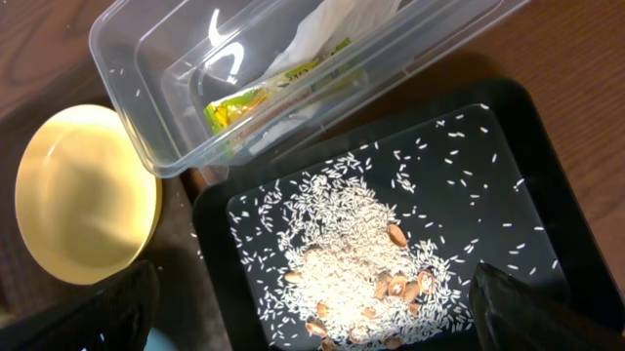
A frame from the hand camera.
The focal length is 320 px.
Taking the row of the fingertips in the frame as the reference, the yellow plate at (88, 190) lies above it.
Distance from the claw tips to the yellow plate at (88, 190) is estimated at 348 mm.
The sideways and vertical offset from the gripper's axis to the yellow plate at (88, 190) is 244 mm left and 88 mm down.
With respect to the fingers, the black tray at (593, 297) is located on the right.
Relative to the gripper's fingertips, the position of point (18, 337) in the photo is lower.
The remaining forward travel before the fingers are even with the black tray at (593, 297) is 88 mm.
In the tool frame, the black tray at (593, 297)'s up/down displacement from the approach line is 93 mm down.
